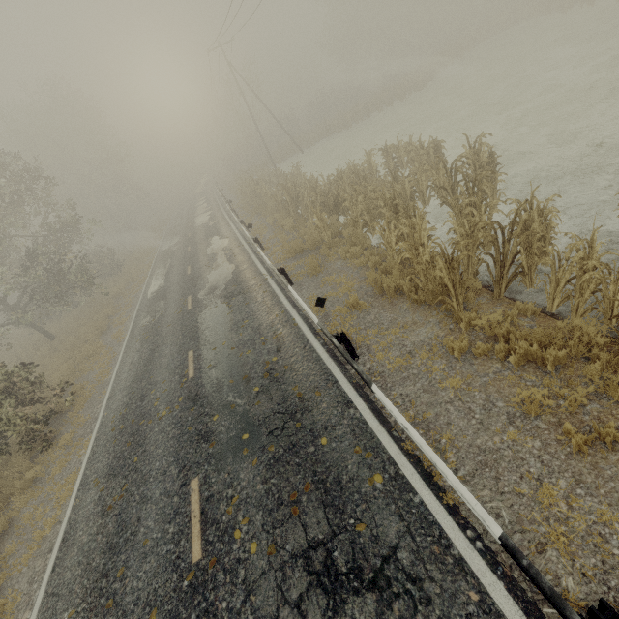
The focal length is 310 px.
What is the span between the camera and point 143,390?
10.1 m

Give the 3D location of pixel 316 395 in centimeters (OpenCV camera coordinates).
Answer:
(16, 183, 662)

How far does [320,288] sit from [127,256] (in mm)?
32518

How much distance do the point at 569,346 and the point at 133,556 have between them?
332 inches

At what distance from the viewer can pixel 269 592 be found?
425cm

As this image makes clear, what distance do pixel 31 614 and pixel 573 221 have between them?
14.5m

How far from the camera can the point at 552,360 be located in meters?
4.93

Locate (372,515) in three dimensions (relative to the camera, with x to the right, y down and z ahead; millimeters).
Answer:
(910, 2952, 4445)

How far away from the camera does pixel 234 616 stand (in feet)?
13.8

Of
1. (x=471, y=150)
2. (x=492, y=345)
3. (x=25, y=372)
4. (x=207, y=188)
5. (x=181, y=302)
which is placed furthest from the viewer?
(x=207, y=188)

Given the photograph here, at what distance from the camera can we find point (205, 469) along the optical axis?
6.38 meters

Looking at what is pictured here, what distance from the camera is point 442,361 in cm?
610

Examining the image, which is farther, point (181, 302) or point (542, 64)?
point (542, 64)

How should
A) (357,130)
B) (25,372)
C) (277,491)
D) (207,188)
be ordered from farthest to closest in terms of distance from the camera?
(207,188) > (357,130) > (25,372) > (277,491)

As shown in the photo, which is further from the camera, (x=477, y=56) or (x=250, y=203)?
(x=477, y=56)

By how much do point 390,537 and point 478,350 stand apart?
11.6 ft

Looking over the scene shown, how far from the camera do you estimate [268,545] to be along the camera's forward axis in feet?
15.5

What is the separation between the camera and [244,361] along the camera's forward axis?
875cm

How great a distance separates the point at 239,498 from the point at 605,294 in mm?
7170

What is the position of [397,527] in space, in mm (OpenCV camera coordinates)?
(1203, 2965, 4207)

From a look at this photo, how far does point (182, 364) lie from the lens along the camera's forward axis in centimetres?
1020

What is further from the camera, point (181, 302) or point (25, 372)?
point (181, 302)
